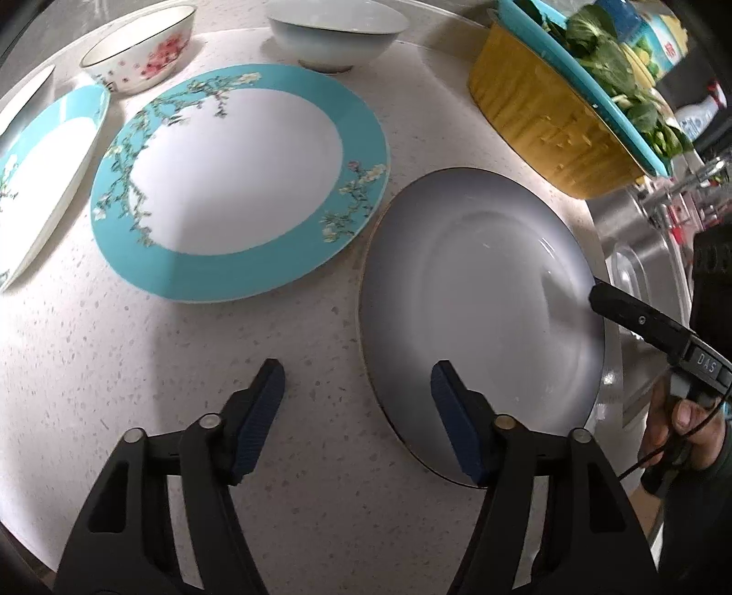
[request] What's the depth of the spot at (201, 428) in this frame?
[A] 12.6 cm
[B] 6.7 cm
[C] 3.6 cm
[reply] [B] 6.7 cm
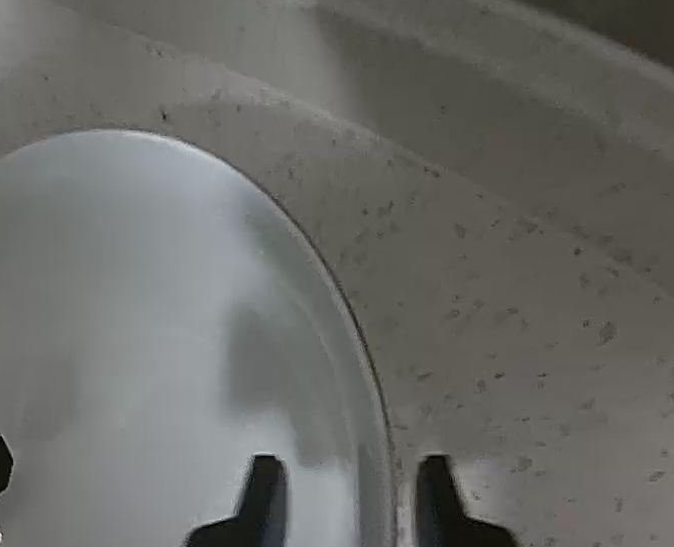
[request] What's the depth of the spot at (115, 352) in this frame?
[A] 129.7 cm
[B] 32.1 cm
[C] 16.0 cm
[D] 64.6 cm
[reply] [C] 16.0 cm
